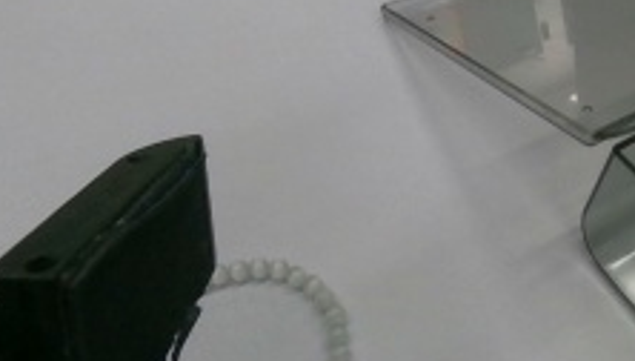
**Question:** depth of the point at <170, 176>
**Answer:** Approx. 8.4 cm

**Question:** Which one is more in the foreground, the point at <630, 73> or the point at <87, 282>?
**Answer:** The point at <87, 282>

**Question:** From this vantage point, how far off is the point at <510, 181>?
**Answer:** Approx. 20.7 cm

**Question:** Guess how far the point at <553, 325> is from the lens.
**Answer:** Approx. 17.6 cm

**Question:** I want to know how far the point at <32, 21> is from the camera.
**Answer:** Approx. 25.9 cm

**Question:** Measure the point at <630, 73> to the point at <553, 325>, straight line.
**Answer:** Approx. 12.1 cm

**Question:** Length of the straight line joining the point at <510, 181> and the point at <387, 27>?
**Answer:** Approx. 8.9 cm

